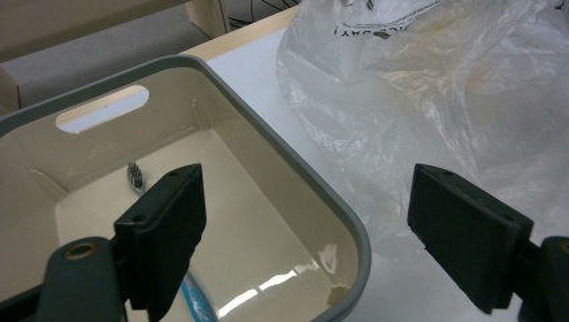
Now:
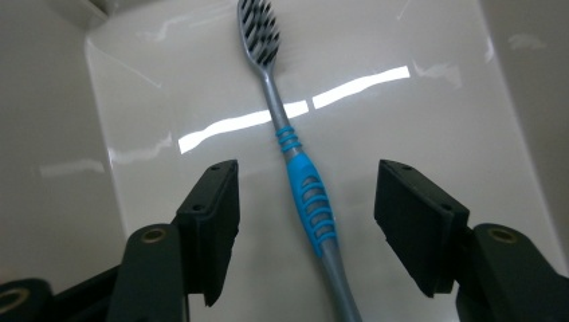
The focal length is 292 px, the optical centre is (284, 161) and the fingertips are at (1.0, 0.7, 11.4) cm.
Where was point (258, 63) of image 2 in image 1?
[135, 187]
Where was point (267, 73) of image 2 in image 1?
[139, 187]
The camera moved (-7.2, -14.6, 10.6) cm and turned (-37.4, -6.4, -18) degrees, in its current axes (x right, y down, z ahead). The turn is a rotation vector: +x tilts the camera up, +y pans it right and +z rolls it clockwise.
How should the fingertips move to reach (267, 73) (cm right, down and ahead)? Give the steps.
Match in image 1: (139, 187)
Lens distortion: small
Without the rotation = (139, 187) rotated by (37.4, 6.4, 18) degrees = (183, -71)
Parallax in y = -71 - 73 = -144 px
Pixels from centre = -71 - 161 = -232 px
Depth = (focal length × move down - pixels from centre × move ahead) / parallax = (292 × (-14.6) - (-232) × 10.6) / (-144) = (-4263.2 - (-2459.2)) / (-144) = -1804 / (-144) = 12.5 cm
Right of the camera = (x - centre x) × depth / focal length = (267 - 284) × 12.5 / 292 = -0.7 cm
Down from the camera = (y - centre y) × depth / focal length = (73 - 161) × 12.5 / 292 = -3.8 cm
Offset = (right, down, depth) - fingertips = (-0.7, -3.8, 12.5) - (1.0, 0.7, 11.4) = (-1.7, -4.5, 1.1) cm
Between the fingers? no
